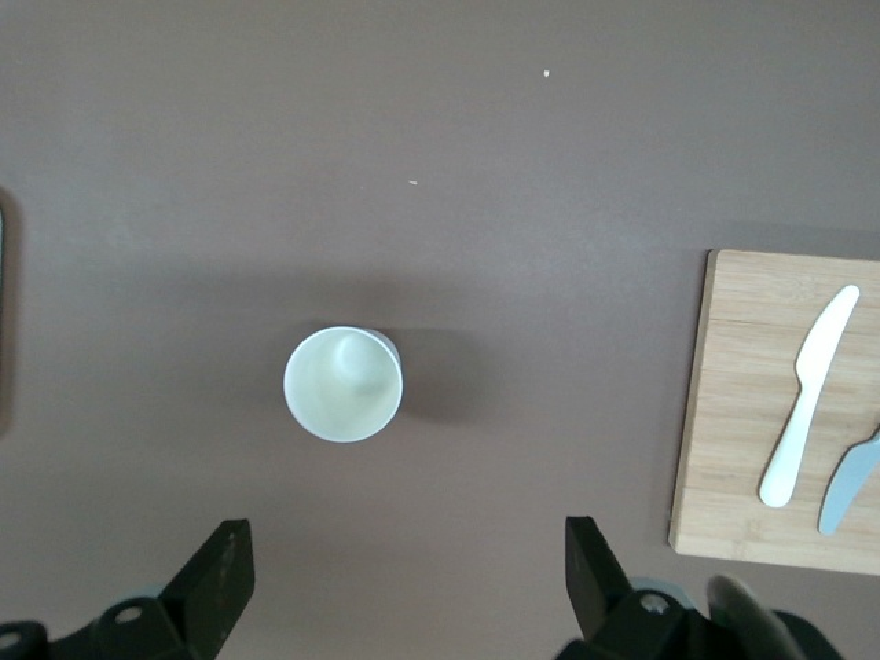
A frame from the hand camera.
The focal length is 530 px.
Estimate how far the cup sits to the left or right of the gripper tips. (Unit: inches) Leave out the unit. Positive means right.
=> -2.6
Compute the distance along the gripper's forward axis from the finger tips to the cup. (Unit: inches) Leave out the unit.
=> 10.5
